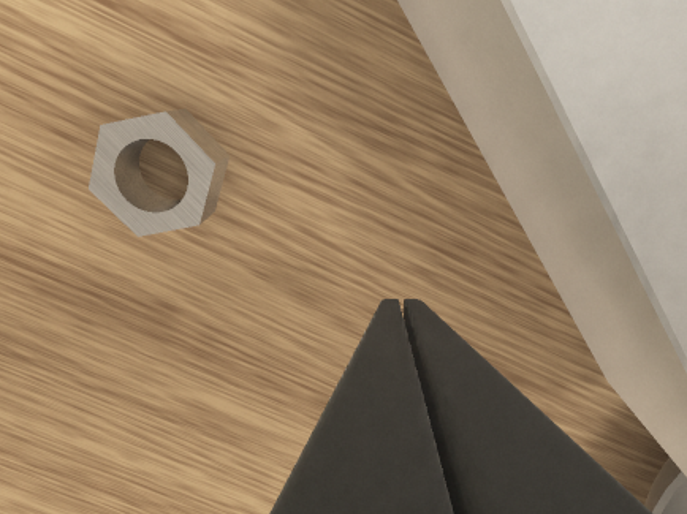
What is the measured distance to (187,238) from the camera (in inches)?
6.63

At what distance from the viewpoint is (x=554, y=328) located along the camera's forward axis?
0.174 m

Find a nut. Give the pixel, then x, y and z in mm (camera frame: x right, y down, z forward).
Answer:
(130, 185), at (-62, -21, 154)

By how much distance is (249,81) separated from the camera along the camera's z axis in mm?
152

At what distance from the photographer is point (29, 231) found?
0.169m

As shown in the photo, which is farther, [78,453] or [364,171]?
[78,453]

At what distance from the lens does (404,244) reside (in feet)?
0.547

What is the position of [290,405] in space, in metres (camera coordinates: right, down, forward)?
(-0.019, 0.053, 0.187)

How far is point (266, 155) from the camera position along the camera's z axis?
159 mm

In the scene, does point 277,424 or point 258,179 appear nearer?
point 258,179

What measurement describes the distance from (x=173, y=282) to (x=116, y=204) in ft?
0.116

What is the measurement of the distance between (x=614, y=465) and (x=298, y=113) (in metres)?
0.169

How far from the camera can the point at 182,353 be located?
0.182 meters

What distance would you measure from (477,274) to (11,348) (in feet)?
0.530

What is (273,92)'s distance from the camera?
0.153 meters

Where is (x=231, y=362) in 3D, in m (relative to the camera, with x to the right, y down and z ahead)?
(-0.039, 0.037, 0.182)

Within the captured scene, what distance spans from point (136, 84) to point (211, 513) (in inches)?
6.24
